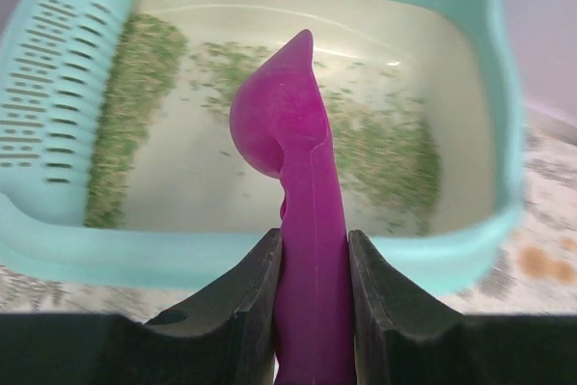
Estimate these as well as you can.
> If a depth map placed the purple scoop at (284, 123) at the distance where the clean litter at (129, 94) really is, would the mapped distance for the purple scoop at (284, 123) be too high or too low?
too high
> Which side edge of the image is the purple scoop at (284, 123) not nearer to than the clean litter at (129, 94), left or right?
left
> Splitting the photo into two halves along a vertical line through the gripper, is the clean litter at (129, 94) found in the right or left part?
left
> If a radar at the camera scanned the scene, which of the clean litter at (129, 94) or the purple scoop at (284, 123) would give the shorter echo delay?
the purple scoop
